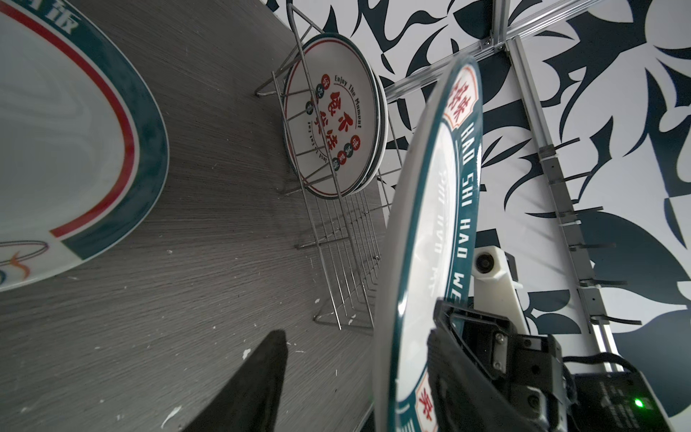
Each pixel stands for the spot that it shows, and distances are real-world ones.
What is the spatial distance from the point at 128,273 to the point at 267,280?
0.143 meters

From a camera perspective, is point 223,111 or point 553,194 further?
point 553,194

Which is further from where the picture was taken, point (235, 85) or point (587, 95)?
point (587, 95)

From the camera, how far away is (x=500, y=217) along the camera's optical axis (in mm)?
660

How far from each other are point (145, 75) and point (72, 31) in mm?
55

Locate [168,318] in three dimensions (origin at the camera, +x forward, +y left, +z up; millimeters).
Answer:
(213, 165, -92)

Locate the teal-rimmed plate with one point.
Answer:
(422, 243)

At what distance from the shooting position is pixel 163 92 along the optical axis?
250 millimetres

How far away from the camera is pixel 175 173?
0.244 metres

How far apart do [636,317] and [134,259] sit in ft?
2.902

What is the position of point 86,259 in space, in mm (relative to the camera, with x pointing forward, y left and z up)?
(160, 178, -33)

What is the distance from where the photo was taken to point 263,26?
0.419m

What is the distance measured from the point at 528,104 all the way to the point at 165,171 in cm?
77.5

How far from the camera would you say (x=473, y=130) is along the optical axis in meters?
0.172

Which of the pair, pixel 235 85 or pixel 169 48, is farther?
pixel 235 85

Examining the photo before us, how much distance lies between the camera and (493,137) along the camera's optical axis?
67.8cm

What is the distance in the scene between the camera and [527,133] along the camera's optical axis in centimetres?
64.2

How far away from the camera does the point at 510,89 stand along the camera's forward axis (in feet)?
2.184

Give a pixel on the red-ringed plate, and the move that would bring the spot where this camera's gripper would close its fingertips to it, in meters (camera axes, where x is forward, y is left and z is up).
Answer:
(75, 149), offset (0.090, 0.213, 0.091)
